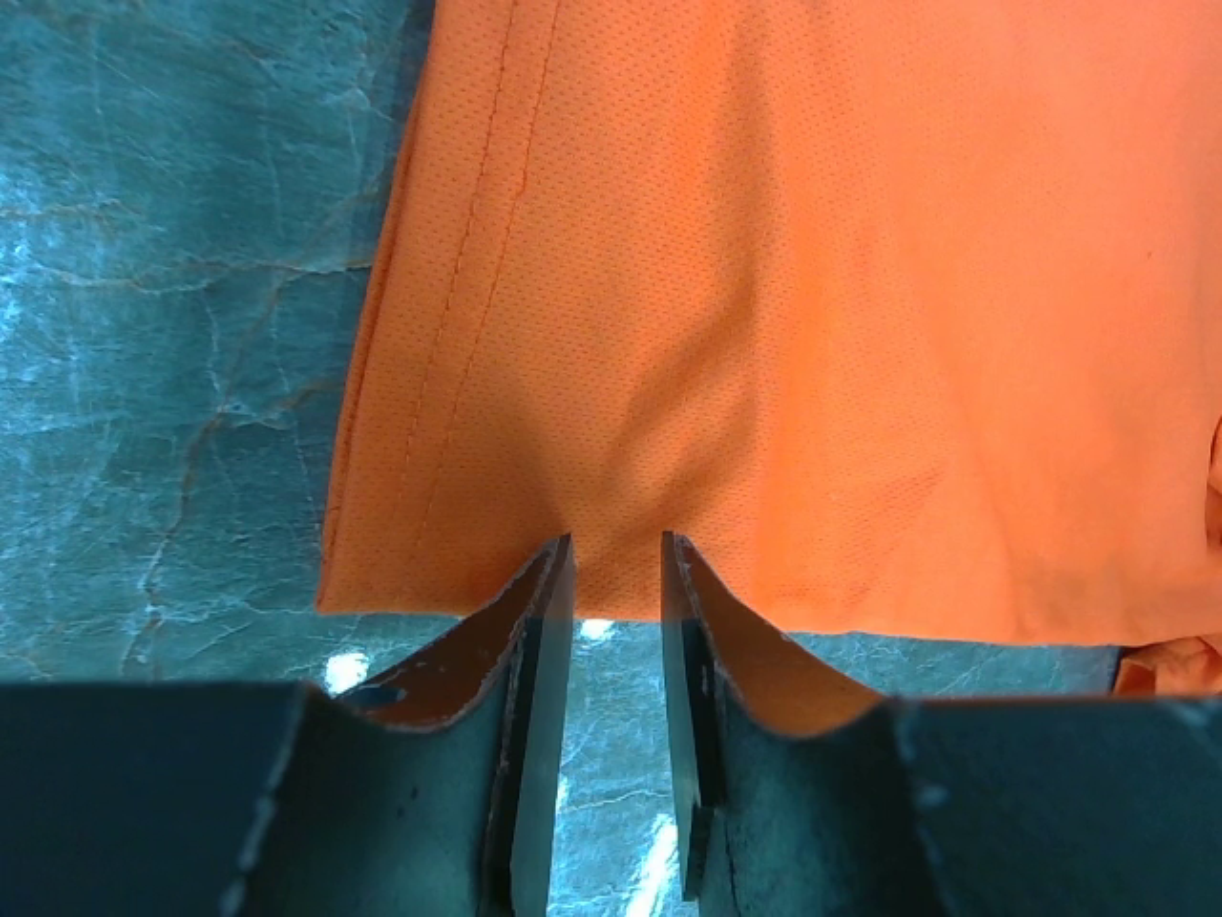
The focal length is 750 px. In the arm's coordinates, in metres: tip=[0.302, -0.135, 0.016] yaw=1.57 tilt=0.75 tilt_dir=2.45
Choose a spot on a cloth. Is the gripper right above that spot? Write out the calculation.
Cloth: pixel (833, 291)
Spot straight below the gripper: (597, 543)
Offset right in the picture: about 0.059 m
Offset up in the picture: about 0.048 m
Picture right, in the arm's axes = (cos(yaw), sin(yaw)) = (cos(1.57), sin(1.57)) = (0.001, 1.000)
Picture up, in the arm's axes = (-sin(yaw), cos(yaw)) = (-1.000, 0.001)
Move = offset right * picture right + offset up * picture up = 0.059 * (0.001, 1.000) + 0.048 * (-1.000, 0.001) = (-0.048, 0.059) m
Goal = tip + move = (0.302, -0.135) + (-0.048, 0.059) = (0.254, -0.076) m
Length of the move = sqrt((-0.048)^2 + 0.059^2) = 0.076 m
Lined up (within 0.02 m)? 0.076 >= 0.02, so no
